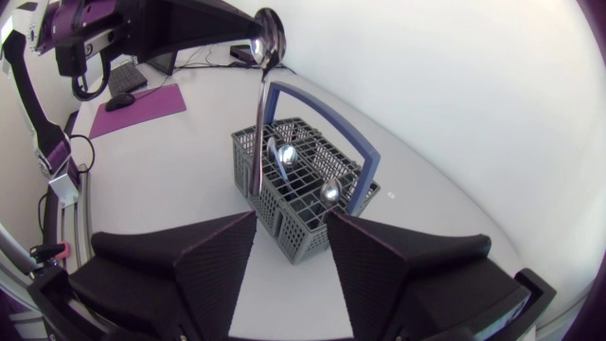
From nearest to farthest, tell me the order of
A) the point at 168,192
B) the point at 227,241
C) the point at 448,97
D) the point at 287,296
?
the point at 227,241
the point at 287,296
the point at 168,192
the point at 448,97

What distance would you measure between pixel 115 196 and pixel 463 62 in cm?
94.2

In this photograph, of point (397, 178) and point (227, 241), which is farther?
point (397, 178)

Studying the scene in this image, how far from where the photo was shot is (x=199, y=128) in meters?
0.543

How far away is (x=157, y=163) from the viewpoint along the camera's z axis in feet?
1.390

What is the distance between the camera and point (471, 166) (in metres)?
0.508

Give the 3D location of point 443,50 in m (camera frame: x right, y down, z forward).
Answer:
(0.445, -0.325, 0.467)

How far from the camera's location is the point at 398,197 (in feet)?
1.549

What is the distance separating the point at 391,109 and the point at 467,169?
0.336m

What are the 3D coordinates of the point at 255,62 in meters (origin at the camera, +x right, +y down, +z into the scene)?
(-0.195, -0.481, 0.986)

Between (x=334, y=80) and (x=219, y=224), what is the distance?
2.804ft

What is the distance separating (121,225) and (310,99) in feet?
1.300

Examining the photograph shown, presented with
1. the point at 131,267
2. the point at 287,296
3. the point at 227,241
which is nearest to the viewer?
the point at 131,267

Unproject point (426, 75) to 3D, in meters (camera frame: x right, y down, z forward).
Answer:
(0.413, -0.264, 0.544)

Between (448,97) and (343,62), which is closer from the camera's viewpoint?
(448,97)

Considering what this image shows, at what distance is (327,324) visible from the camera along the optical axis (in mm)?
247

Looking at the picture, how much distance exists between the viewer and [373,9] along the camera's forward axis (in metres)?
0.582

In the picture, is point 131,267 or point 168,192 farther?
point 168,192

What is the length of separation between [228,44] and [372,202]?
1.387 metres

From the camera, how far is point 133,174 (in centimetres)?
38.3

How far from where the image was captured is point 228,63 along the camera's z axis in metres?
0.978

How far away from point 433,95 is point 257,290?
0.687m

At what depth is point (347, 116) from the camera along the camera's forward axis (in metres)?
0.738
